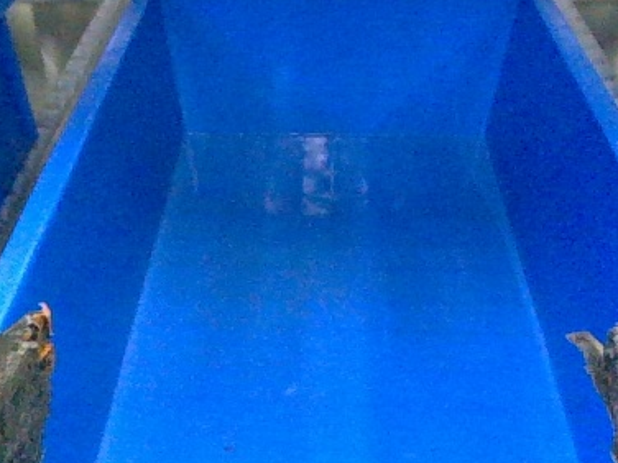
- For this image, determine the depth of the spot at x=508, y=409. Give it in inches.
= 18.8
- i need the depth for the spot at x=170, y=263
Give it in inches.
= 23.0
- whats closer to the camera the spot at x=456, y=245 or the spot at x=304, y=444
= spot at x=304, y=444
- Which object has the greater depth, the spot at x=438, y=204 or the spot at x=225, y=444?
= spot at x=438, y=204
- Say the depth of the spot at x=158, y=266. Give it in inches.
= 22.9
